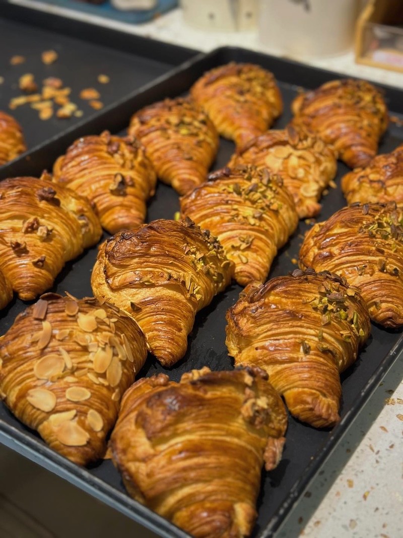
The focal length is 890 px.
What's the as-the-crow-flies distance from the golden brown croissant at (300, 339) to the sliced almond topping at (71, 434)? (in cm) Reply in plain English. A straight line from the golden brown croissant at (300, 339) to the sliced almond topping at (71, 434) would be 17.1cm long.
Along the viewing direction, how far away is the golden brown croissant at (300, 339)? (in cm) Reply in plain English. Relative to the camera, the golden brown croissant at (300, 339) sits at a depth of 62.3cm.
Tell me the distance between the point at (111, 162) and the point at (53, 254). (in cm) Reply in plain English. The distance of the point at (111, 162) from the point at (53, 254) is about 12.0cm.
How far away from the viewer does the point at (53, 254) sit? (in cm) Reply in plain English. From the look of it, the point at (53, 254) is 72.0cm from the camera.
